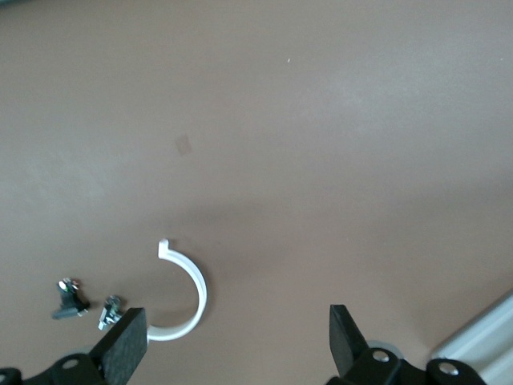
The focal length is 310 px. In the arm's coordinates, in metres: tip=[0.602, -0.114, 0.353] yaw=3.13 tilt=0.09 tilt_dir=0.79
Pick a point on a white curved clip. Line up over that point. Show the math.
White curved clip: pixel (201, 293)
Where the gripper would land: (265, 200)
Error right in the image ≈ -0.113 m
Error up in the image ≈ -0.157 m
Image right, in the arm's axes = (cos(yaw), sin(yaw)) = (cos(3.13), sin(3.13)) = (-1.000, 0.012)
Image up, in the arm's axes = (-sin(yaw), cos(yaw)) = (-0.012, -1.000)
Move = error right × image right + error up × image up = -0.113 × (-1.000, 0.012) + (-0.157) × (-0.012, -1.000) = (0.115, 0.156) m
Target = tip + move = (0.602, -0.114) + (0.115, 0.156) = (0.717, 0.042) m
Length of the move = √(0.115² + 0.156²) = 0.194 m
Lined up already (within 0.02 m)? 0.194 ≥ 0.02, so no
